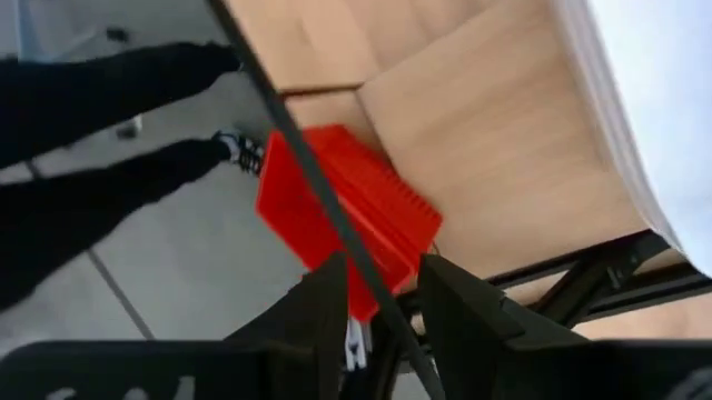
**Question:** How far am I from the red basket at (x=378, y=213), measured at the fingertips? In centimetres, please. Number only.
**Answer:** 14.9

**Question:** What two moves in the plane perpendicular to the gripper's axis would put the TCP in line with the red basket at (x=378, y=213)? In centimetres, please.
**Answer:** 0.7 to the right, 4.3 down

